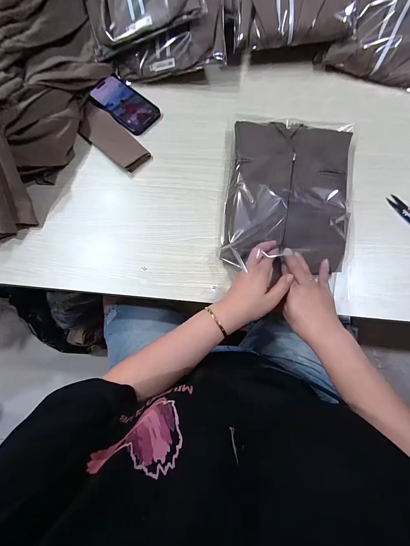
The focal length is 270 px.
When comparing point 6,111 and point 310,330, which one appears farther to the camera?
point 6,111

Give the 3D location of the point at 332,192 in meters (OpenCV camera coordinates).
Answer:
(0.231, -0.145, 0.485)

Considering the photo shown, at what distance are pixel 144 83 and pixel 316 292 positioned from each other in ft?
1.942

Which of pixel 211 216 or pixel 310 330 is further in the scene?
pixel 211 216

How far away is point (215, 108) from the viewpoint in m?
0.594

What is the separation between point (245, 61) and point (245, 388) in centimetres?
70.8

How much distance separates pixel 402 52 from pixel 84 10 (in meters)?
0.689

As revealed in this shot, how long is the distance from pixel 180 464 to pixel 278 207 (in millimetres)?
412

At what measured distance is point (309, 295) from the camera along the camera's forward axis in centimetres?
42.0

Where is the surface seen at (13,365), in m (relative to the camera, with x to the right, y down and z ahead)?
(-0.853, 0.414, 1.195)

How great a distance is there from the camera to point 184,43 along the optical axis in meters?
0.566

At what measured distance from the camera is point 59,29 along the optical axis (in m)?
0.533

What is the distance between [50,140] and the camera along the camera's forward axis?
20.52 inches

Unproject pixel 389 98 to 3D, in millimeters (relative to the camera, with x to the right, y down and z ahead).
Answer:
(403, -382, 588)

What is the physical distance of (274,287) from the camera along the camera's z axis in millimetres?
425

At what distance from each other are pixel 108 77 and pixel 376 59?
0.587m

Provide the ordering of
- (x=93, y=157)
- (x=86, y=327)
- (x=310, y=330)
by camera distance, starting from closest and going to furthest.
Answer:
(x=310, y=330)
(x=93, y=157)
(x=86, y=327)

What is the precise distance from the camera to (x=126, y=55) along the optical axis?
593 mm

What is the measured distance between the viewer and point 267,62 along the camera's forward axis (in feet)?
2.068

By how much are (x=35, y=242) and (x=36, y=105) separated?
0.839 feet

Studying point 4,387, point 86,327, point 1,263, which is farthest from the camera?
point 4,387

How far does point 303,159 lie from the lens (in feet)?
1.658

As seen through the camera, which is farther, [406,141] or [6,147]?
[406,141]
